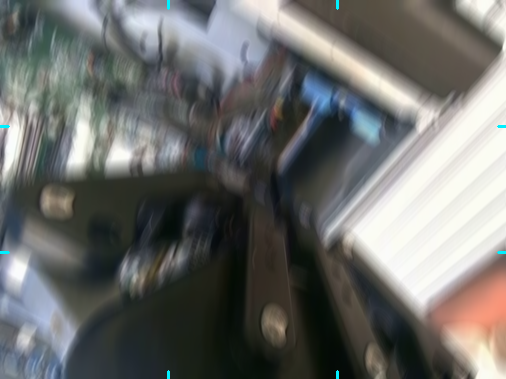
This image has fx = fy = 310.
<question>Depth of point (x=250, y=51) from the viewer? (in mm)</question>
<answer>About 206 millimeters.</answer>
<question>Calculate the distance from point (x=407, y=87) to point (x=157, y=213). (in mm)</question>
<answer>About 127 millimeters.</answer>
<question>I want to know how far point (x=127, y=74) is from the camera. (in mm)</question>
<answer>About 293 millimeters.</answer>
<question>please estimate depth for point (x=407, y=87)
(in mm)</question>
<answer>About 146 millimeters.</answer>
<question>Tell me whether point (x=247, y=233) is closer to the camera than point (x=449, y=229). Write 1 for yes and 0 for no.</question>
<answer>1</answer>
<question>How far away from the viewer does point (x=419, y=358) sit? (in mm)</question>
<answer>About 78 millimeters.</answer>
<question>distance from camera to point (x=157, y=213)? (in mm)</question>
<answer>About 92 millimeters.</answer>
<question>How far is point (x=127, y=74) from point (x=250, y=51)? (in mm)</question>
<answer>About 148 millimeters.</answer>
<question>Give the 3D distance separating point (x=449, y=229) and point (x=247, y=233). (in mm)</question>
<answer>About 385 millimeters.</answer>
